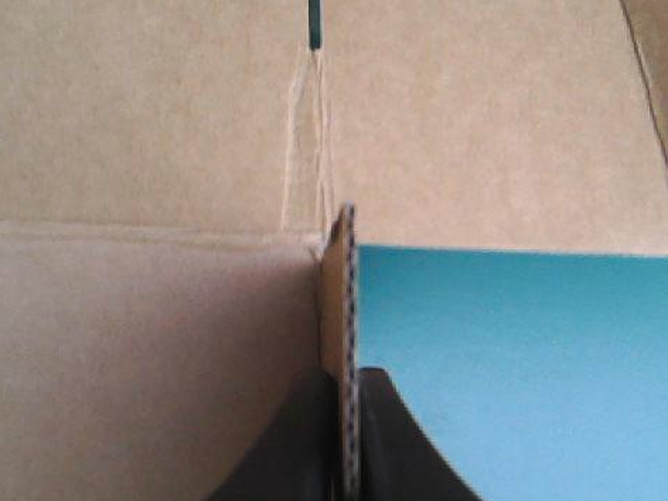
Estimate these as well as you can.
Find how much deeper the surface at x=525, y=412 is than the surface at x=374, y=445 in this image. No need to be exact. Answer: 9 inches.
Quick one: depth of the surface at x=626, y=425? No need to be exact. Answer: 13 inches.
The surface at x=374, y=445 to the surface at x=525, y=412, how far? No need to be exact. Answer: 10 inches.
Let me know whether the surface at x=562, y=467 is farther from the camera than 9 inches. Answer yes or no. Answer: Yes.
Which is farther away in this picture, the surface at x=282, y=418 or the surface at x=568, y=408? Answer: The surface at x=568, y=408.
